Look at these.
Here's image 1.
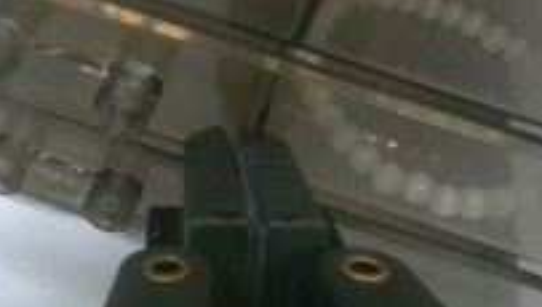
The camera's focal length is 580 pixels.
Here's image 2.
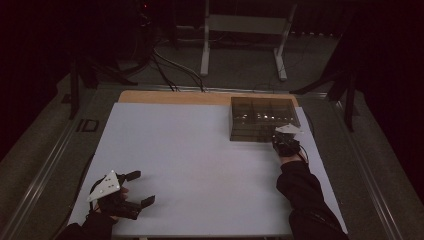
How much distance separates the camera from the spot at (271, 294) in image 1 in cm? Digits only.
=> 7.6
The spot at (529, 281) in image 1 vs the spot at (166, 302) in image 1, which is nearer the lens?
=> spot at (166, 302) in image 1
